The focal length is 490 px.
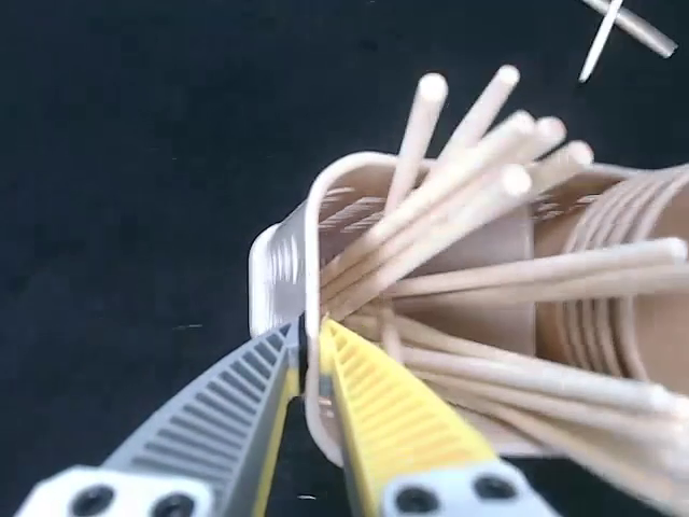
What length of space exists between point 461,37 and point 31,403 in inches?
13.32

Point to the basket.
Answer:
[282, 253]

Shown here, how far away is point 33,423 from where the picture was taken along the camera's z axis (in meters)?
0.28

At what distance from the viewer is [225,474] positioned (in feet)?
0.26

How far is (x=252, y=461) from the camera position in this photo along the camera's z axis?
0.09 m

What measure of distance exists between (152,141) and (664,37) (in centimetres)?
33.6

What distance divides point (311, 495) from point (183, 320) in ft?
0.43

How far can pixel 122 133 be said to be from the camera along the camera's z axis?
0.947 feet

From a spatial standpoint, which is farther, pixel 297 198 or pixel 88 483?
pixel 297 198

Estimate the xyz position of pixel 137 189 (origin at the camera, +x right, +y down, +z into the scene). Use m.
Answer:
(-0.115, -0.037, 0.289)

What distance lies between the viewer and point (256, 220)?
0.29 meters

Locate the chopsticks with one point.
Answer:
(463, 206)

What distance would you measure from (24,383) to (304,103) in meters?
0.23

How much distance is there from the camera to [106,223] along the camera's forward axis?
0.29m

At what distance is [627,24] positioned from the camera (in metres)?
0.32

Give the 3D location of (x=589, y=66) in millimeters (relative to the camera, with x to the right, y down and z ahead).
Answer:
(164, -119, 314)

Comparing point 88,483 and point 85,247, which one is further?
point 85,247

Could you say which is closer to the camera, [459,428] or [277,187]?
[459,428]

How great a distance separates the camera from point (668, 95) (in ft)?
1.05
